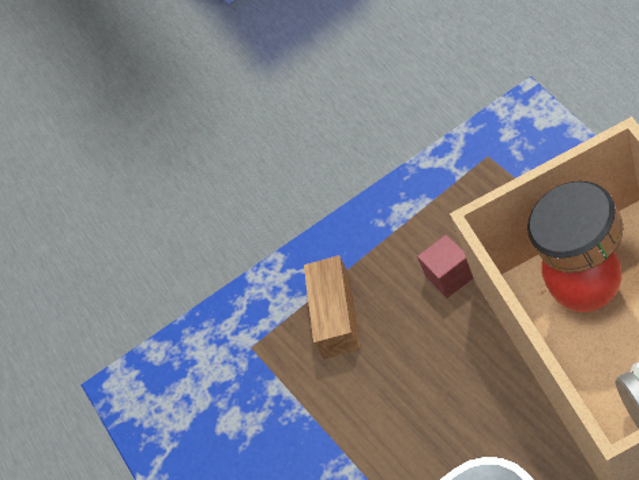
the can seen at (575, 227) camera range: 4 ft
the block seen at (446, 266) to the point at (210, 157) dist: 4 ft
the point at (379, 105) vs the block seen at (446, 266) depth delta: 4 ft
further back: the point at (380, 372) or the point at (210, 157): the point at (210, 157)
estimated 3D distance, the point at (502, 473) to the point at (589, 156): 1 ft
